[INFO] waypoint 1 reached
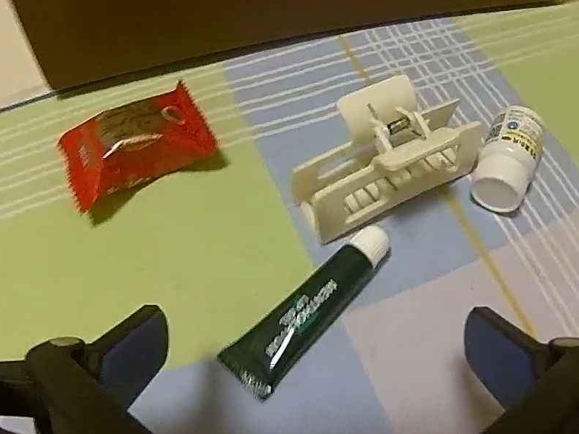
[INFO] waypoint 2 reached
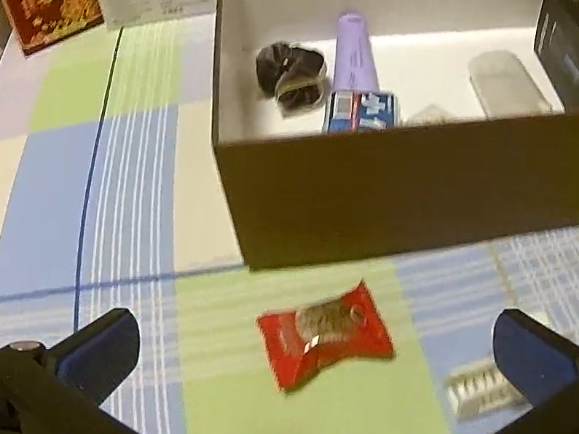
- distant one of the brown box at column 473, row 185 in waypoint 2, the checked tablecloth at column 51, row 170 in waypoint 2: The checked tablecloth
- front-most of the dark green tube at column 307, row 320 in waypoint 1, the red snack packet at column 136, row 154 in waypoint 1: The dark green tube
